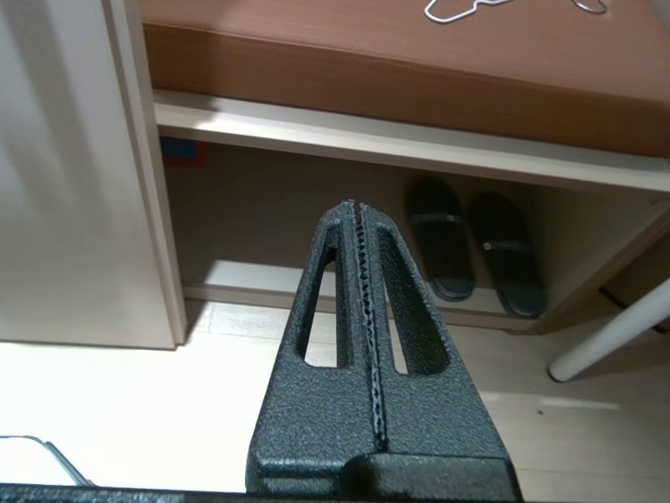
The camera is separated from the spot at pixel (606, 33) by 63.3 centimetres.
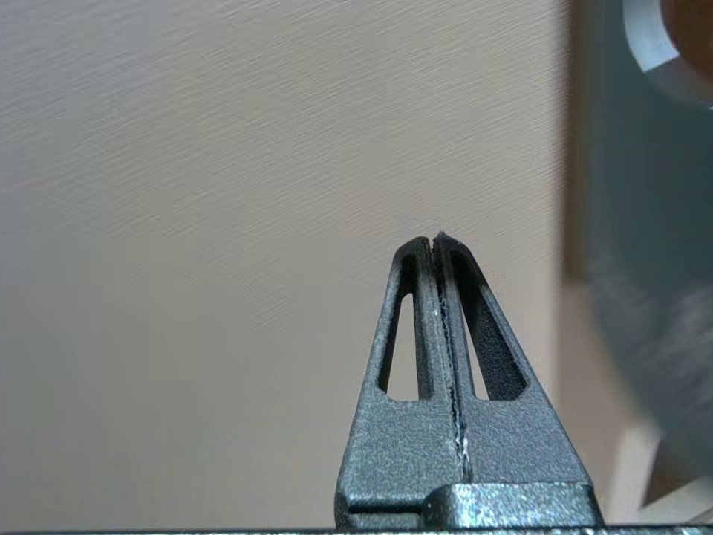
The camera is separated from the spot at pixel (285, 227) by 17.2 centimetres.
